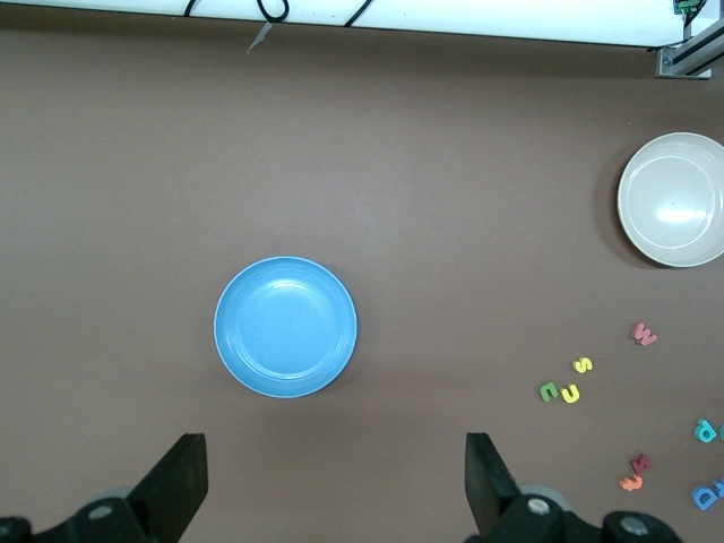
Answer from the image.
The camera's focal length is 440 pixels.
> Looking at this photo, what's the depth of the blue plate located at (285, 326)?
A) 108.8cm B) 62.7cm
B)
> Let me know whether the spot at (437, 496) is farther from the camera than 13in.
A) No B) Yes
B)
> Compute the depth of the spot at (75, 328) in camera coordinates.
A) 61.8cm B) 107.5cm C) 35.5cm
A)
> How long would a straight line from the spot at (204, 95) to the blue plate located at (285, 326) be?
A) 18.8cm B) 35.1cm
B)
